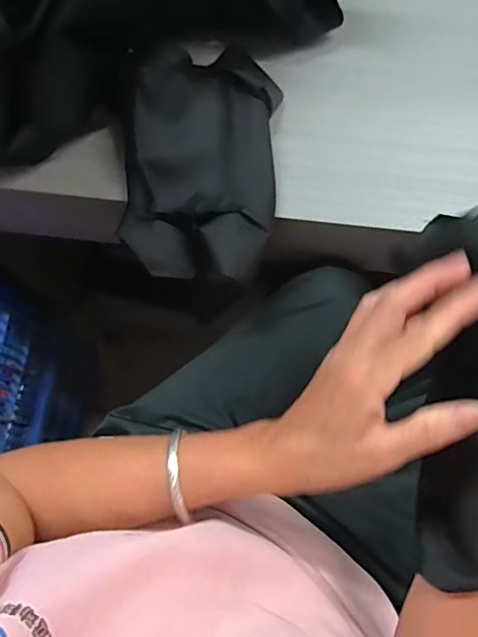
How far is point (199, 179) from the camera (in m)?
0.457
